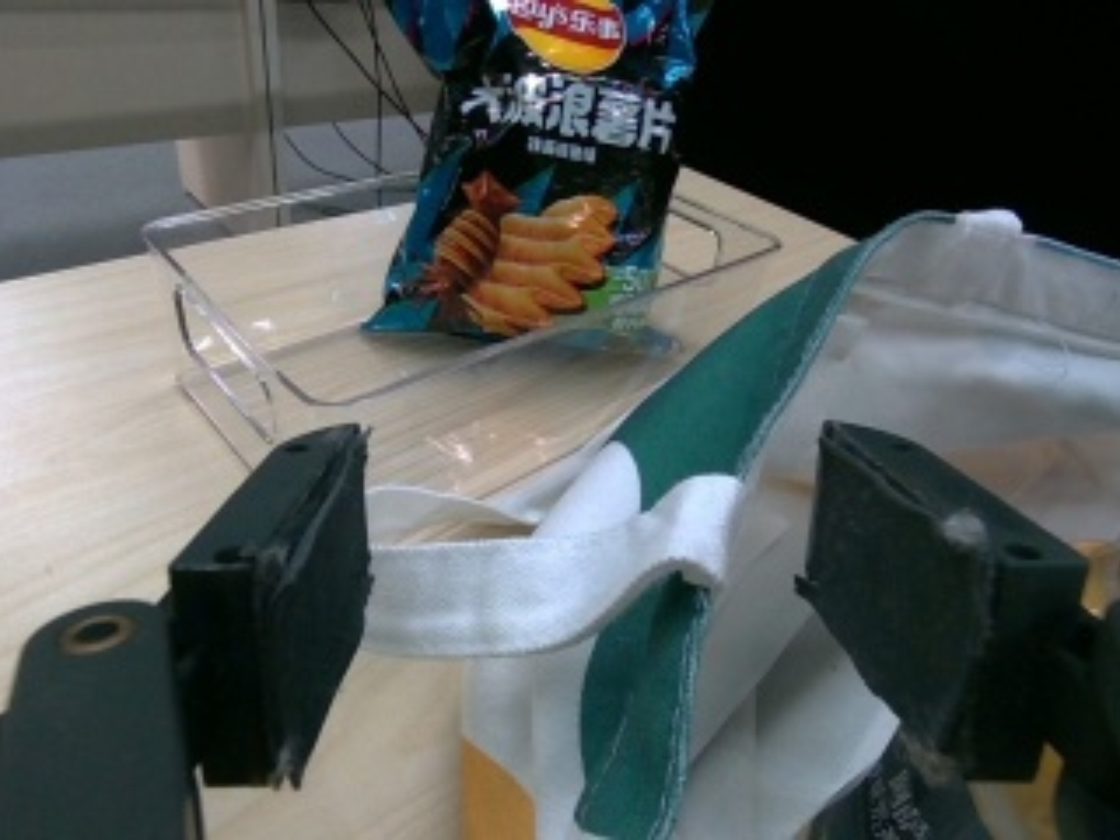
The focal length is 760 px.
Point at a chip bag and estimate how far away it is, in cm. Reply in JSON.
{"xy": [530, 246], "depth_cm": 35.2}
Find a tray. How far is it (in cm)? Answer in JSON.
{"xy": [474, 411], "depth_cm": 36.1}
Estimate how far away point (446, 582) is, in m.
0.158
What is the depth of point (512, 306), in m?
0.367
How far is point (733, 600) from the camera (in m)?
0.271
